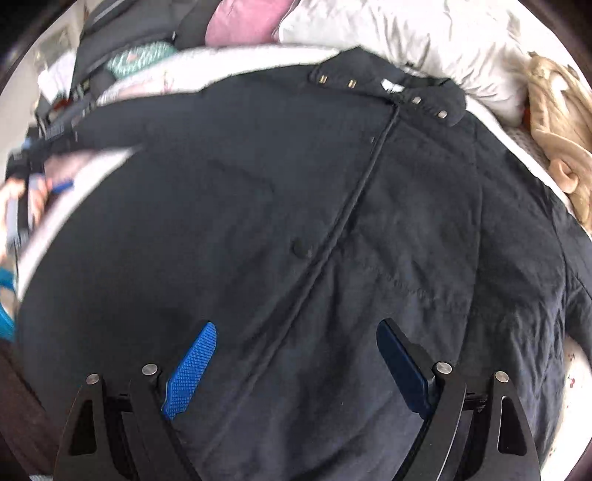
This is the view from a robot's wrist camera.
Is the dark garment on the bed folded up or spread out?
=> The dark garment is spread out across the bed.
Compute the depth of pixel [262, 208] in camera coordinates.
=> Approximately 17.6 centimetres.
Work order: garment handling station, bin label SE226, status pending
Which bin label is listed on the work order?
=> The bin label listed is SE226.
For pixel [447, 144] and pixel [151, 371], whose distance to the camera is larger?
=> Pixel [447, 144], by depth.
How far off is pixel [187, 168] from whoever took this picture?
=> I'd estimate 20.0 centimetres.
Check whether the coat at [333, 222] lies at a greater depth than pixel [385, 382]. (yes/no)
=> yes
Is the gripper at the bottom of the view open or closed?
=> Open
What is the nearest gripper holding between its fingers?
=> Nothing graspable is held between them
